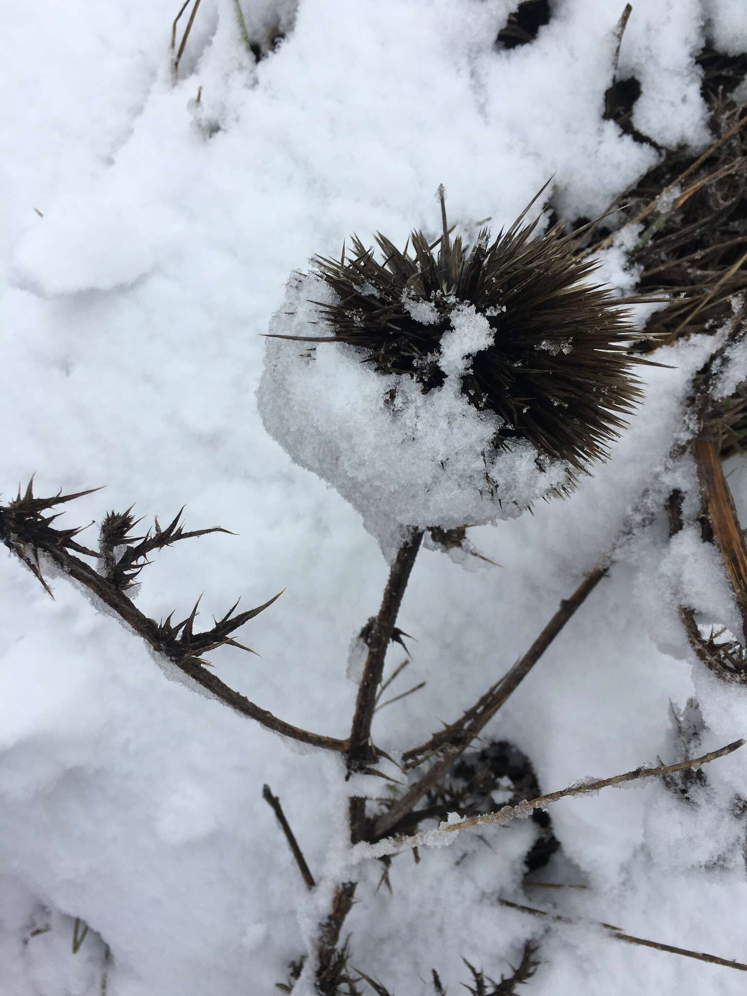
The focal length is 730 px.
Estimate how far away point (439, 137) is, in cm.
15.6
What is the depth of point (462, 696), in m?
0.159
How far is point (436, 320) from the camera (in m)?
0.097
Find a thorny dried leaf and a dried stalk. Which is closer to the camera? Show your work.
Thorny dried leaf: at (141, 544), depth ≈ 9.3 cm
Dried stalk: at (374, 673), depth ≈ 12.5 cm
Depths: 9.3 < 12.5
Closer to the camera: thorny dried leaf
